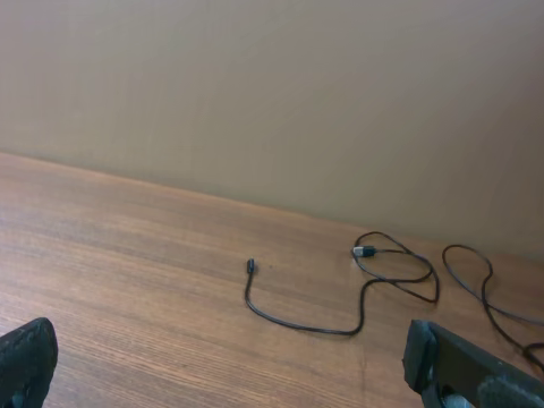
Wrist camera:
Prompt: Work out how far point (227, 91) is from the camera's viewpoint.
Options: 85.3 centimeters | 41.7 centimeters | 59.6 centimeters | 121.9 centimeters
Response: 59.6 centimeters

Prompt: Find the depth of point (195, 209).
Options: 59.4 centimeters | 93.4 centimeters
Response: 59.4 centimeters

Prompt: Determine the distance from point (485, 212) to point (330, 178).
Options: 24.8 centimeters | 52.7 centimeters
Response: 24.8 centimeters

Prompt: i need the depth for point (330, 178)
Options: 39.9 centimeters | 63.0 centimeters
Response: 63.0 centimeters

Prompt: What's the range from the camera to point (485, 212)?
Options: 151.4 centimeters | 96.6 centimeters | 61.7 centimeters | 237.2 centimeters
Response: 61.7 centimeters

